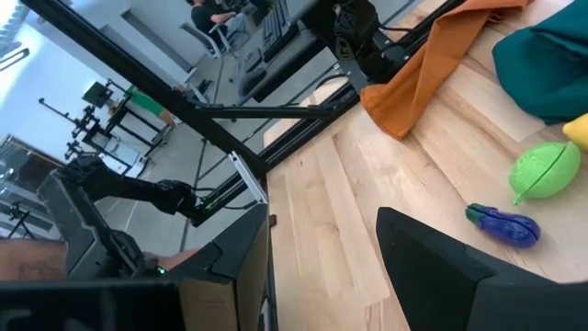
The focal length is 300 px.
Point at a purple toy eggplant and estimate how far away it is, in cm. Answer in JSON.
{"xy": [511, 228], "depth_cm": 30.6}
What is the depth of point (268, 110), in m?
0.676
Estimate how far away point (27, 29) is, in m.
4.442
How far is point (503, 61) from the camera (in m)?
0.440
